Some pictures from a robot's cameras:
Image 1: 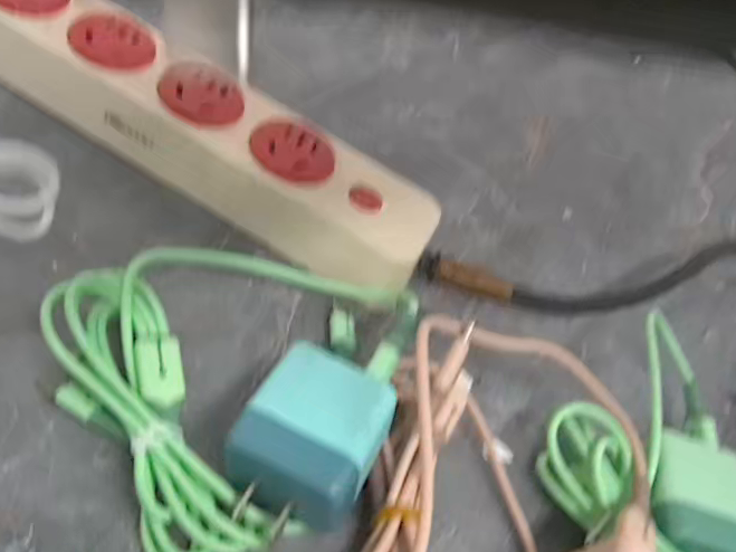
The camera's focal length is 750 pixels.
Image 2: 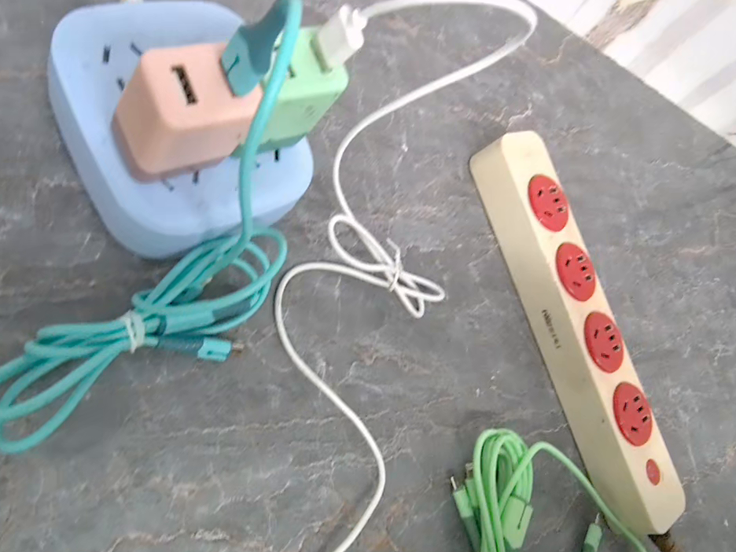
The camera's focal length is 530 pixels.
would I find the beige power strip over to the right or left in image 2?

right

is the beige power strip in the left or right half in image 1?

left

